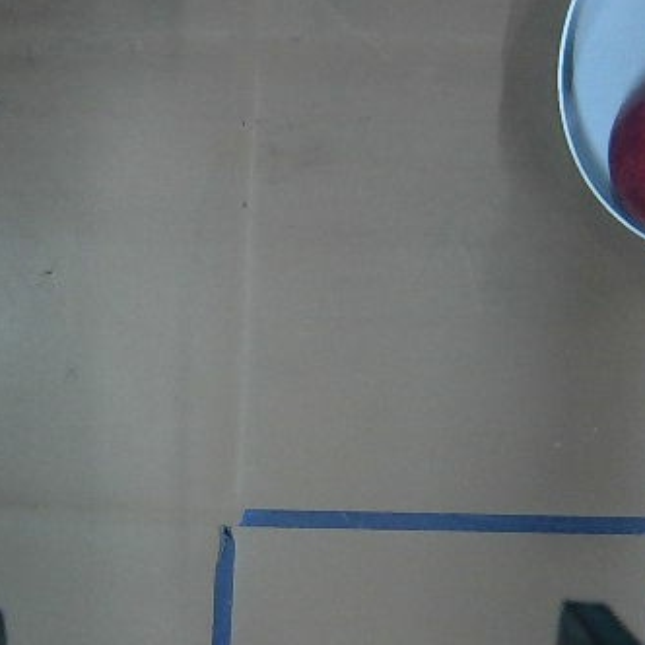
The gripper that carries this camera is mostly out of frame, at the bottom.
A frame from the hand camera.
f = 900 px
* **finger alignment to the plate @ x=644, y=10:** 18.0cm to the right, 16.4cm up
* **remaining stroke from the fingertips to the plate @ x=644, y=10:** 26.3cm
